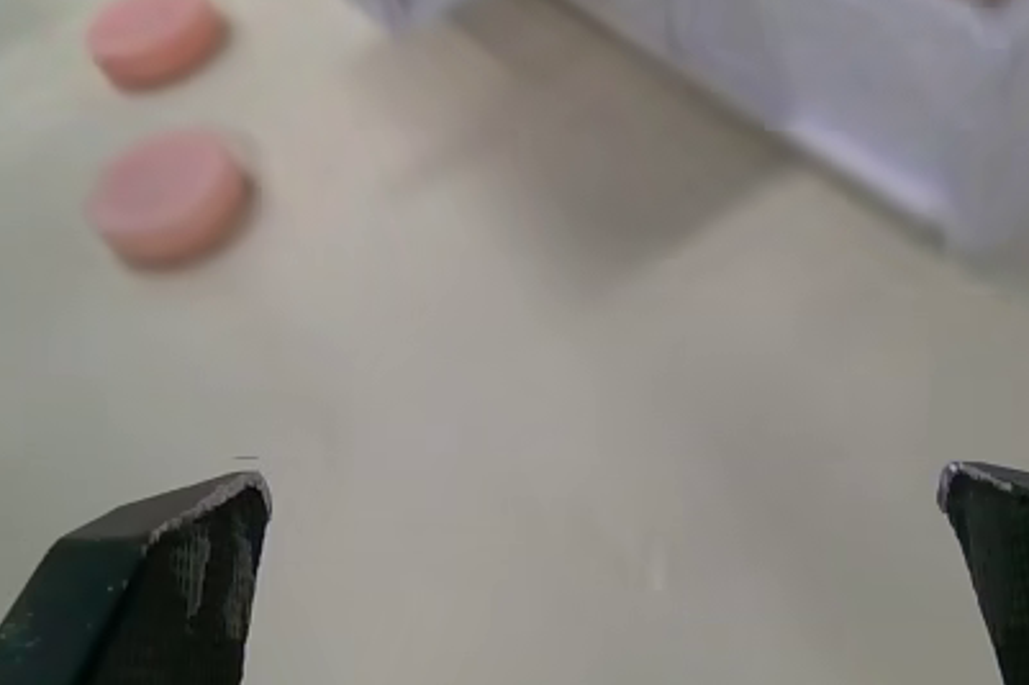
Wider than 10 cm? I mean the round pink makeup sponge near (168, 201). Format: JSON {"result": false}
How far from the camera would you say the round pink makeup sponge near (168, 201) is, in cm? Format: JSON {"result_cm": 33.2}
